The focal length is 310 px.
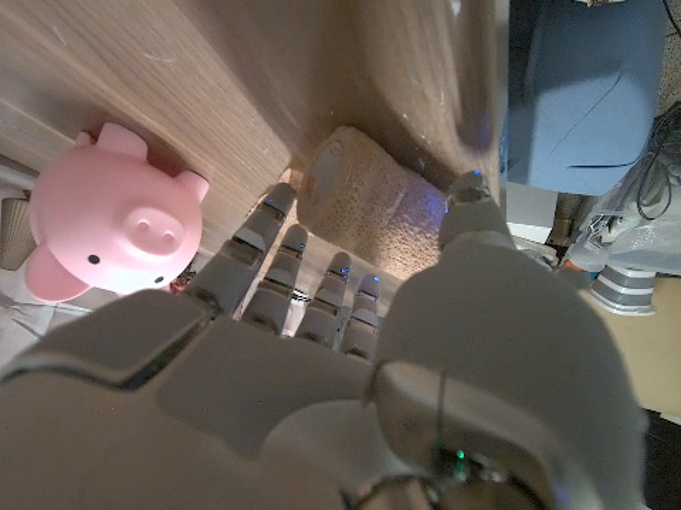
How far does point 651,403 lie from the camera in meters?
1.566

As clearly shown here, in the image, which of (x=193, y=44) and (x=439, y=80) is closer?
(x=439, y=80)

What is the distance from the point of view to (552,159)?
0.771 meters

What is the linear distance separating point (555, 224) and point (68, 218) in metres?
2.100

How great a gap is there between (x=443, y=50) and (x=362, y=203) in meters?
0.056

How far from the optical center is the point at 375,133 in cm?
15.2

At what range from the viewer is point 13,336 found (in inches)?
21.79

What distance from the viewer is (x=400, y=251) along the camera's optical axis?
0.495ft

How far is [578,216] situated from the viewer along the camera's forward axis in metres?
1.551

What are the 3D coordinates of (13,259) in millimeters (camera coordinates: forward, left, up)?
(545, 573, -9)

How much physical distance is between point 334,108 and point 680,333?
226.6cm

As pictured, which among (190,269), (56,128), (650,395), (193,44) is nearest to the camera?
(193,44)

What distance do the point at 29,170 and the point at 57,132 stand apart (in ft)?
1.122

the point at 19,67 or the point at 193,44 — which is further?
the point at 19,67

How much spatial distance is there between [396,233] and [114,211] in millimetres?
201

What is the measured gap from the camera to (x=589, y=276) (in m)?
1.764

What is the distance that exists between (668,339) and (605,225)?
84.9cm

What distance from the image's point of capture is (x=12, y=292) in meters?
0.550

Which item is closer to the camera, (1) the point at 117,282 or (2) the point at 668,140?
(1) the point at 117,282

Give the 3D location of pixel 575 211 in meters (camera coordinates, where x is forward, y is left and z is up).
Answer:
(1.659, -1.214, 0.205)

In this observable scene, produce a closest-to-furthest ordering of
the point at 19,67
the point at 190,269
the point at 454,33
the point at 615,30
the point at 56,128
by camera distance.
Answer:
1. the point at 454,33
2. the point at 19,67
3. the point at 56,128
4. the point at 615,30
5. the point at 190,269

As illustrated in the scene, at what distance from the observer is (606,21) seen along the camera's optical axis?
0.551m

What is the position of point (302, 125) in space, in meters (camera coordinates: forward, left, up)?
(0.165, 0.020, 0.062)
